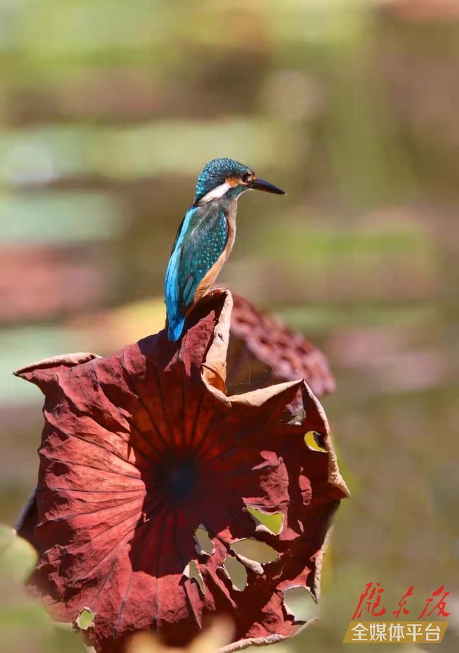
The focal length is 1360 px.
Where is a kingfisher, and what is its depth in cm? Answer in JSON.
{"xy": [205, 236], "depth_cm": 93.8}
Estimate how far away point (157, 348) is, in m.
0.814
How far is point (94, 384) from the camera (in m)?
0.808
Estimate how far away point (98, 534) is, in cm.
80.6
